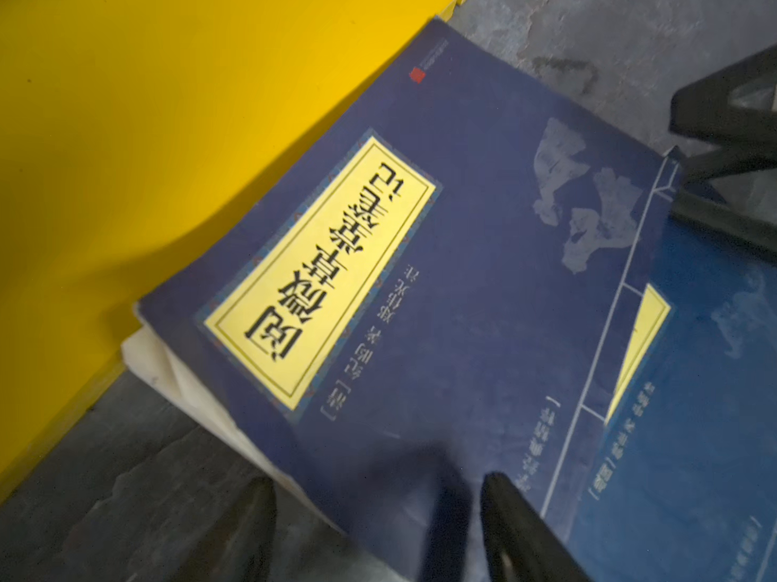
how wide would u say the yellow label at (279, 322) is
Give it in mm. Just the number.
31

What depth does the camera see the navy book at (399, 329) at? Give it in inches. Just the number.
4.4

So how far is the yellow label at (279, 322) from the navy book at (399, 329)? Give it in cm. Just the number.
3.7

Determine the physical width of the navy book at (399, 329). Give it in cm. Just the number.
12.9

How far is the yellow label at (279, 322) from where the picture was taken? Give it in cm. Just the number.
10.3

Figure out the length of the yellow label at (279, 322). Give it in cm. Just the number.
8.8

